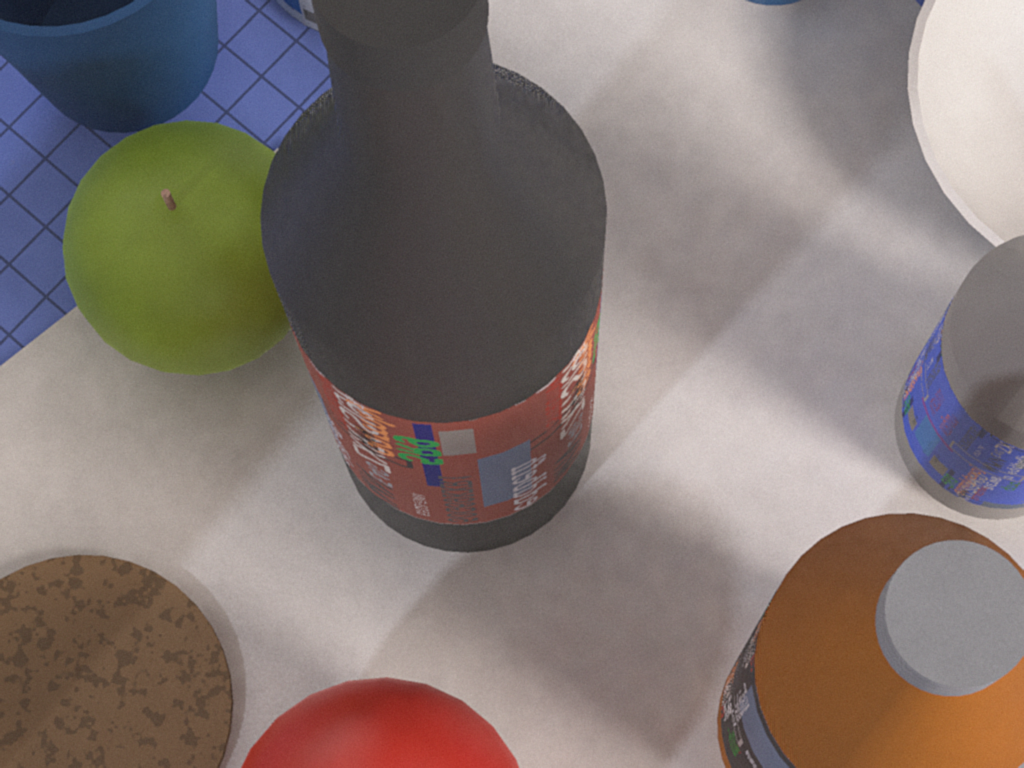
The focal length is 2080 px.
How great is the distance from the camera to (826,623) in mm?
457

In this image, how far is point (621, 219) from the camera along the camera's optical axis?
25.67 inches

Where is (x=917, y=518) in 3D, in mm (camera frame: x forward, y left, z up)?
(481, -94, -31)

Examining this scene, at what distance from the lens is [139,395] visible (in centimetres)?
63.9

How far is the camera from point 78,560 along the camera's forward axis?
62.1cm

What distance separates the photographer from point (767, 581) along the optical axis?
619 mm

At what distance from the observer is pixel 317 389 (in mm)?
519

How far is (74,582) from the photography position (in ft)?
2.031

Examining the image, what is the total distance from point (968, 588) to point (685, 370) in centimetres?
22.6

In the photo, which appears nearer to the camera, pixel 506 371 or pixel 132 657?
pixel 506 371

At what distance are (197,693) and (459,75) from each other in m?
0.298

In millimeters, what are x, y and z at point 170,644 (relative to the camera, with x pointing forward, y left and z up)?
(613, 101, -77)

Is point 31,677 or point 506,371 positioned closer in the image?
point 506,371

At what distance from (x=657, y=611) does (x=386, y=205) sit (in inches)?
9.65

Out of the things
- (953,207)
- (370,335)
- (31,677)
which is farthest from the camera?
(953,207)

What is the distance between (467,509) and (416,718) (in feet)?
0.195

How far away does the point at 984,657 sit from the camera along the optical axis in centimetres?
41.7

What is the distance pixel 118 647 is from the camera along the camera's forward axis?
61.3 cm

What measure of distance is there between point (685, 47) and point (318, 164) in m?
0.275

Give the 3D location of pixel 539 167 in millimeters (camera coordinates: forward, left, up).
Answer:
(422, -6, 44)

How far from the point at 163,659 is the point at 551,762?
118 millimetres

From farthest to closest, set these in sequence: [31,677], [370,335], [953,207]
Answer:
[953,207] → [31,677] → [370,335]
